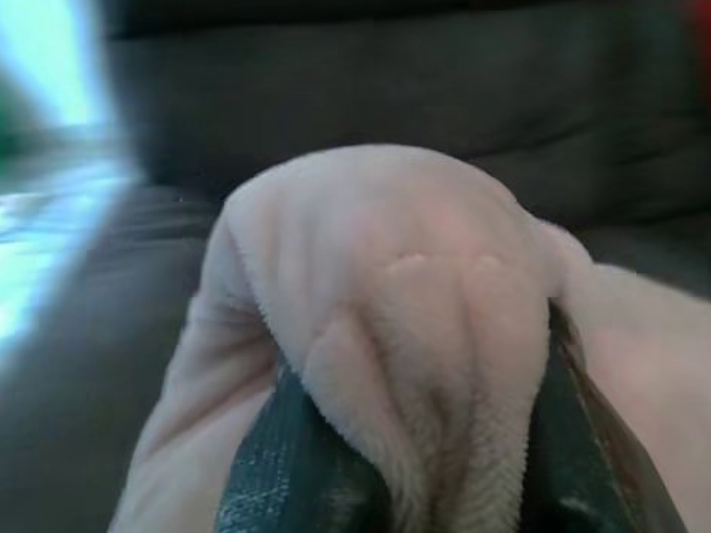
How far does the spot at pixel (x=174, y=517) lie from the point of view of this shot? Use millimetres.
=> 98 millimetres.
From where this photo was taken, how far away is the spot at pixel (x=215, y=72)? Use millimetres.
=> 797 millimetres.
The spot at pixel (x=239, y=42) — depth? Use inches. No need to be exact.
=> 32 inches.
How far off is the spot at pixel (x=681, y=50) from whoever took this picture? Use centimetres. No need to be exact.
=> 84 centimetres.
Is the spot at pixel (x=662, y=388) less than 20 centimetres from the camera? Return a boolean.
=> True
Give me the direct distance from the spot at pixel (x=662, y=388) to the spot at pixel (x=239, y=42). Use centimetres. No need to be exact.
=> 80 centimetres.
